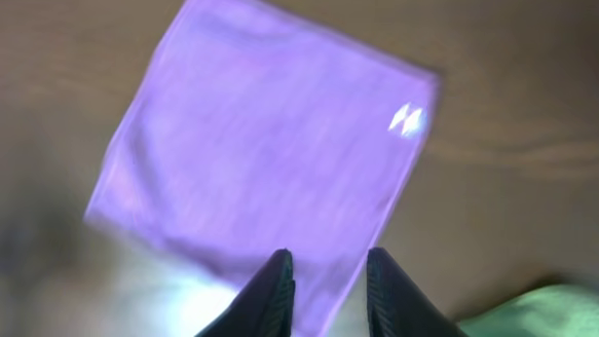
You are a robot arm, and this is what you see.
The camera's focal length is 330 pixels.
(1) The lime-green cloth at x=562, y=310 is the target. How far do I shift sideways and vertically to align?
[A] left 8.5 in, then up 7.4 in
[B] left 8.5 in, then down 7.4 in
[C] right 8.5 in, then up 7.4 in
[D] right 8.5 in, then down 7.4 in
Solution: D
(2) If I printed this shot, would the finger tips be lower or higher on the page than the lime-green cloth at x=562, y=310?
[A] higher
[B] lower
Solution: A
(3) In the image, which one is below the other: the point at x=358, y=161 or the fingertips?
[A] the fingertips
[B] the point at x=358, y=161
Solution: A
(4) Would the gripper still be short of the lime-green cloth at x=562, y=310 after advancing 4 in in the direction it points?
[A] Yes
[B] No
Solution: A
